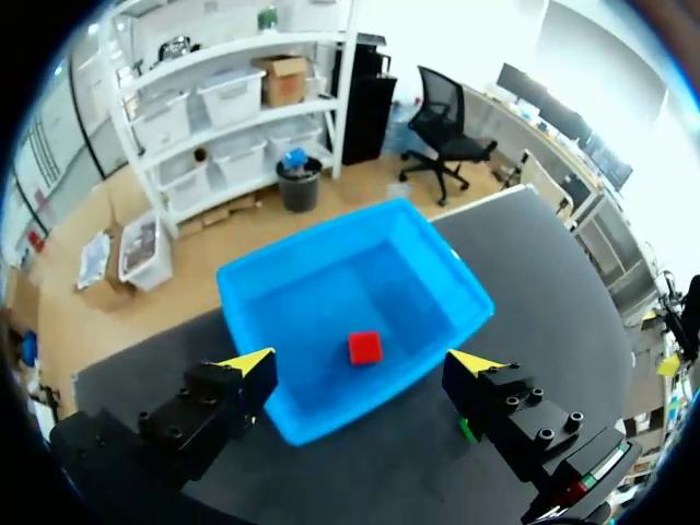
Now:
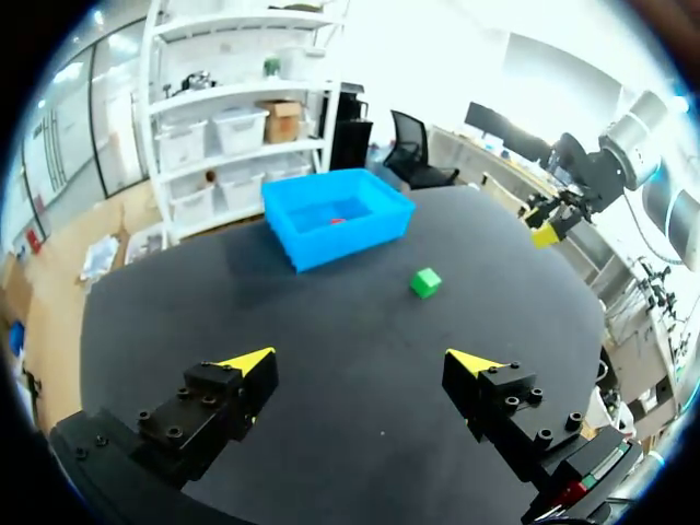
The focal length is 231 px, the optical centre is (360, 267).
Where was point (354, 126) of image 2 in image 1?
[374, 83]
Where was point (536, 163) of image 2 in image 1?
[574, 142]
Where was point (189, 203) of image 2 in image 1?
[181, 186]
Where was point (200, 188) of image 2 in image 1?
[191, 168]
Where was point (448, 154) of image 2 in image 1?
[477, 116]
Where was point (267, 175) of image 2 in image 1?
[270, 143]
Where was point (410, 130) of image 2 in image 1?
[441, 90]
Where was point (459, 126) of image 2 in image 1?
[491, 87]
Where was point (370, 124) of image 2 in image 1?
[393, 80]
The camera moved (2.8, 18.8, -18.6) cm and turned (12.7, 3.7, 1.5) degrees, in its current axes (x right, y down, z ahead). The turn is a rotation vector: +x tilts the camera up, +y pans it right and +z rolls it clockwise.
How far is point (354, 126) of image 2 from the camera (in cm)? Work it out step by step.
In image 1: (374, 83)
Lens distortion: too large to triangulate
Estimated depth ≈ 147.6 cm
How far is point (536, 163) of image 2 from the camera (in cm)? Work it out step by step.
In image 1: (574, 142)
Lens distortion: too large to triangulate
Estimated depth ≈ 188.1 cm
